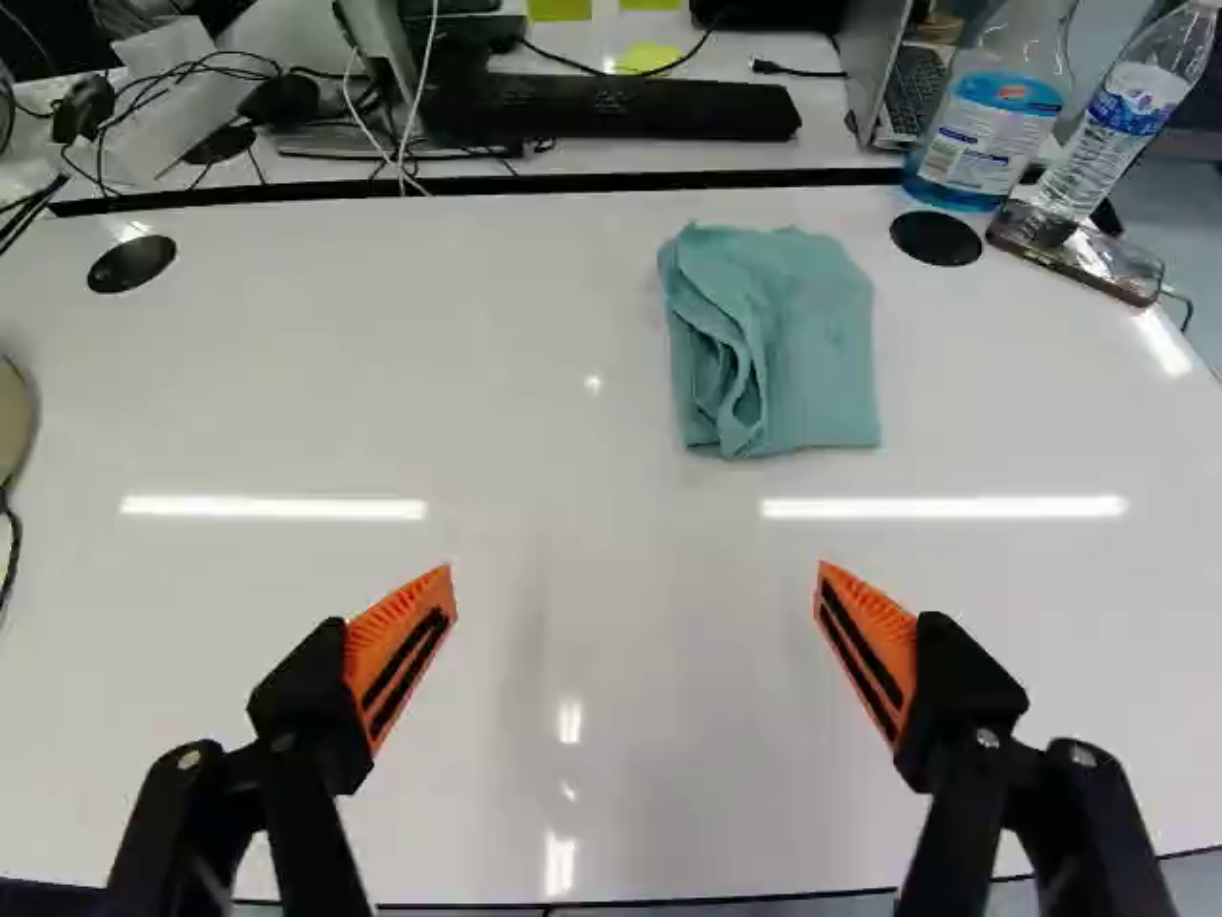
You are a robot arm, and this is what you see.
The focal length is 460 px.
Before I do anything, I need to know how wide the green towel is. (Unit: cm) Leave out the unit.
Answer: 16.3
In this picture, how far from the camera is the green towel? (Unit: cm) Leave out the unit.
Answer: 36.1
